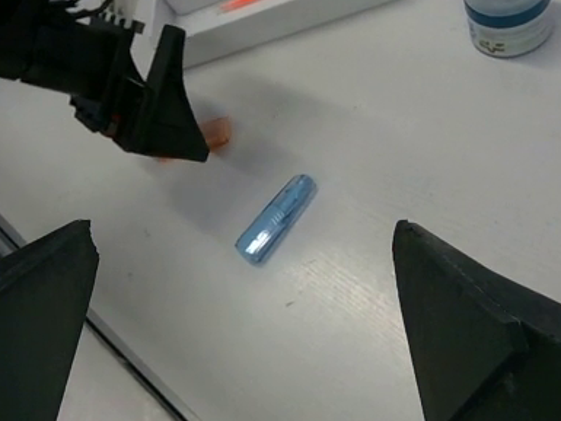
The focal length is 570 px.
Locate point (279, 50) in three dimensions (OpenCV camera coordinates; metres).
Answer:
(-0.002, -0.160, 0.561)

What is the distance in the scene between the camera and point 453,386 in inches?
4.14

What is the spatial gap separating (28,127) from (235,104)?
28.6cm

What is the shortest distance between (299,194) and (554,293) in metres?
0.199

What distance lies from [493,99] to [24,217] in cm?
48.0

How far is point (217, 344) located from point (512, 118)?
0.940 feet

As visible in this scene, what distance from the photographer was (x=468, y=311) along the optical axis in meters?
0.096

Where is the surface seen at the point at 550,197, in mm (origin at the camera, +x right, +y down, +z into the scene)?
(187, -10, 402)

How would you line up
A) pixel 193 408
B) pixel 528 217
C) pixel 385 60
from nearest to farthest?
pixel 528 217, pixel 193 408, pixel 385 60

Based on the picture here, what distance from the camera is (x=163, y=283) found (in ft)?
1.644

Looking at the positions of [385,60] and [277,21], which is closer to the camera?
[385,60]

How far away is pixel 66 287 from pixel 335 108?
405 mm

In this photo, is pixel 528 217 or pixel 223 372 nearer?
pixel 528 217

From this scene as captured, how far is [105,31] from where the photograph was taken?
41.0 cm

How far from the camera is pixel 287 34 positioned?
1.847ft

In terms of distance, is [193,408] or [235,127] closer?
[193,408]

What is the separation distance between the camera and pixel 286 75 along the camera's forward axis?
544mm

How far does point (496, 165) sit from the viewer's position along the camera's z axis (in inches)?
16.78

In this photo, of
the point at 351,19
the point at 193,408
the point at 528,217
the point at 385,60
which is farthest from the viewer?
the point at 351,19

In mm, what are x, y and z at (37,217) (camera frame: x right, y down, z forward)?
(-258, 7, 600)

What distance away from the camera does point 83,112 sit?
0.441 metres

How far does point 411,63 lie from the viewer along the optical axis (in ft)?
1.619

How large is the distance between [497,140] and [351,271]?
0.487 feet
